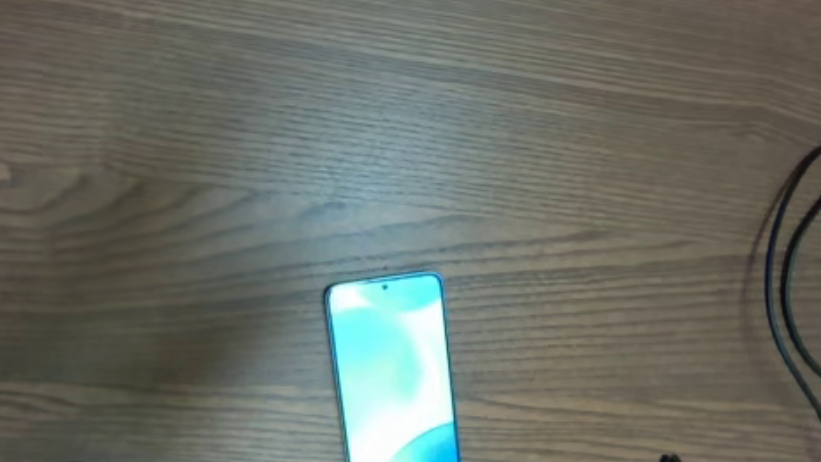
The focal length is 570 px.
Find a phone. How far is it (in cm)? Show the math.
Position in the image: (385, 311)
Endpoints: (339, 403), (451, 389)
Size in the image = sqrt((451 - 339)^2 + (403 - 389)^2) = 113 px
Physical size: about 7.4 cm
Distance = focal length * physical size / size in the image = 570 * 7.4 / 113 = 37.3 cm
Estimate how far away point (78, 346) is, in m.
0.335
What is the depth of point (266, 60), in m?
0.337
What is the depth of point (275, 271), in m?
0.352
